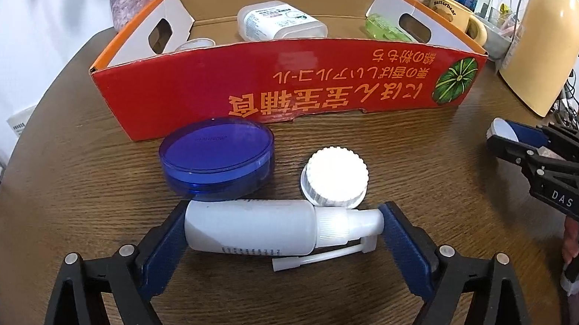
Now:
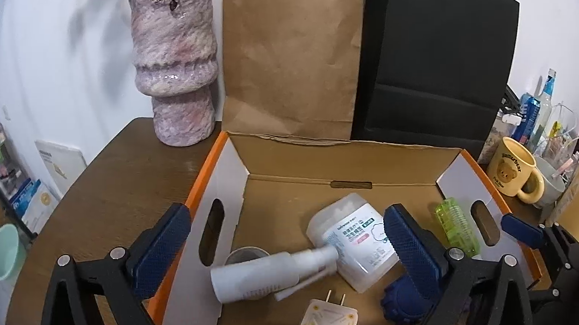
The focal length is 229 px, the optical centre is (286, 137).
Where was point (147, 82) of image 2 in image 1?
out of view
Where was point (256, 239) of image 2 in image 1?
hidden
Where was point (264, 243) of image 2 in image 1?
hidden
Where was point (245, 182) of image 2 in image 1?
[191, 26]
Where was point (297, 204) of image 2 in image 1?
[234, 30]
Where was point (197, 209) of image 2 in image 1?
[147, 16]
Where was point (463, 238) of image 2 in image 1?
[393, 36]
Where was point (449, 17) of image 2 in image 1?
out of view
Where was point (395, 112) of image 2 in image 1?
out of view
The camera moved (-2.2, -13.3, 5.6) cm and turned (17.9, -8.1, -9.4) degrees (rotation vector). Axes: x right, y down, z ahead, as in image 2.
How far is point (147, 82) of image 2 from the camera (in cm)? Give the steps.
In image 1: out of view, so can't triangulate
Estimated depth ≈ 25.7 cm
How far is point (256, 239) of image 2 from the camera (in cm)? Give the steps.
In image 1: hidden, so can't triangulate
Estimated depth ≈ 21.1 cm
